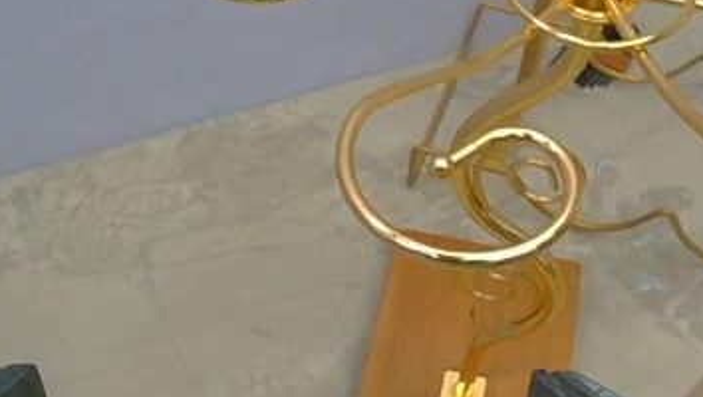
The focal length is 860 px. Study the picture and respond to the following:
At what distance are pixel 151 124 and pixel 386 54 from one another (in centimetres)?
18.8

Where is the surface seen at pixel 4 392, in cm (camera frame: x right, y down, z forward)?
(-5.2, 2.9, 12.5)

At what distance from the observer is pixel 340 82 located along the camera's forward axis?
67.9 cm

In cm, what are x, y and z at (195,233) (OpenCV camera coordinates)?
(-10.9, 2.5, 59.4)

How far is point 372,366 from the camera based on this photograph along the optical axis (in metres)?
0.512

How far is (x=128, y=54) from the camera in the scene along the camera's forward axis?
0.588m

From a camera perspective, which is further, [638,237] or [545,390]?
[638,237]

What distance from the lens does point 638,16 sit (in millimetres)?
722

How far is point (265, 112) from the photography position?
0.660m

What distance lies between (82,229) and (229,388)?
164 millimetres

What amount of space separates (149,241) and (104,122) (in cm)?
10.0

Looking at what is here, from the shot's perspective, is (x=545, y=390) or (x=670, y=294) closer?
(x=545, y=390)

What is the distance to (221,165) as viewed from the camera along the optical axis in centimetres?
63.0

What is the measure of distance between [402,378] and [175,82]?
0.271 m

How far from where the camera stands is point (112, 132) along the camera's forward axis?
0.631 m

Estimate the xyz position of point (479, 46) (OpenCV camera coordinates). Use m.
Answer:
(0.102, -0.121, 0.702)

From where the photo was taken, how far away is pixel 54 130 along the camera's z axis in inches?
24.11

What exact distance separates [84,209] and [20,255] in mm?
54

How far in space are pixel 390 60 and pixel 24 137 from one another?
28.1cm

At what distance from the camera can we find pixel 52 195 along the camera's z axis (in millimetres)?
613
